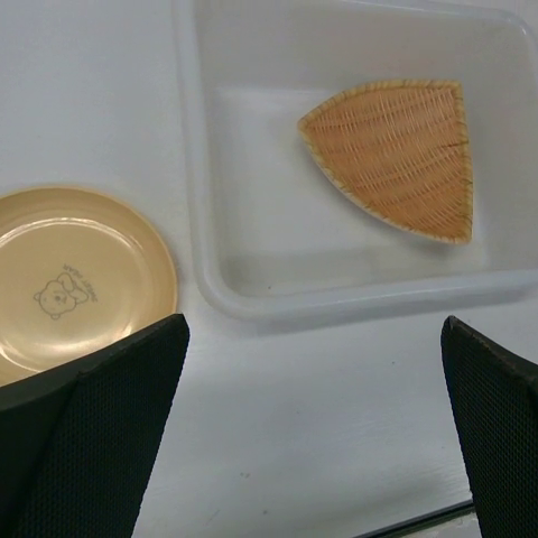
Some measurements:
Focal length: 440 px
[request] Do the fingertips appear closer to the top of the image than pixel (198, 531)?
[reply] Yes.
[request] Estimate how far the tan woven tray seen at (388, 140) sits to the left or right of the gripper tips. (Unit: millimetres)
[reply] Right by 72 millimetres.
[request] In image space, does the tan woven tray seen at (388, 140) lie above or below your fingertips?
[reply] Above.
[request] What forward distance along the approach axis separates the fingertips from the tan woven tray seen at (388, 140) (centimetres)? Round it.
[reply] 37 centimetres.
